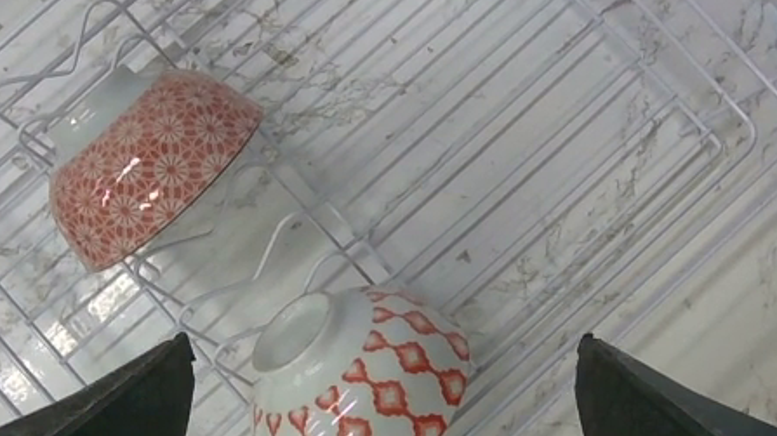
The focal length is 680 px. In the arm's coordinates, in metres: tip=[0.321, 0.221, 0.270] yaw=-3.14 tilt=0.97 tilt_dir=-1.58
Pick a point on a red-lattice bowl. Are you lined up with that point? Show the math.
Red-lattice bowl: pixel (360, 400)
Spot straight below the gripper: (377, 346)
Error right in the image ≈ -0.007 m
Error up in the image ≈ -0.022 m
Image right, in the arm's axes = (cos(yaw), sin(yaw)) = (cos(-3.14), sin(-3.14)) = (-1.000, -0.002)
Image up, in the arm's axes = (-sin(yaw), cos(yaw)) = (0.002, -1.000)
Move = error right × image right + error up × image up = -0.007 × (-1.000, -0.002) + (-0.022) × (0.002, -1.000) = (0.007, 0.022) m
New position = tip + move = (0.321, 0.221) + (0.007, 0.022) = (0.328, 0.243) m
Length of the move = √(0.007² + 0.022²) = 0.023 m
Lined up (within 0.02 m)? 0.023 ≥ 0.02, so no
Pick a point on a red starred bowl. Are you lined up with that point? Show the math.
Red starred bowl: pixel (150, 167)
Spot straight below the gripper: (377, 346)
Error right in the image ≈ -0.094 m
Error up in the image ≈ 0.074 m
Image right, in the arm's axes = (cos(yaw), sin(yaw)) = (cos(-3.14), sin(-3.14)) = (-1.000, -0.002)
Image up, in the arm's axes = (-sin(yaw), cos(yaw)) = (0.002, -1.000)
Move = error right × image right + error up × image up = -0.094 × (-1.000, -0.002) + 0.074 × (0.002, -1.000) = (0.094, -0.074) m
New position = tip + move = (0.321, 0.221) + (0.094, -0.074) = (0.415, 0.147) m
Length of the move = √(0.094² + (-0.074)²) = 0.120 m
Lined up (within 0.02 m)? 0.120 ≥ 0.02, so no
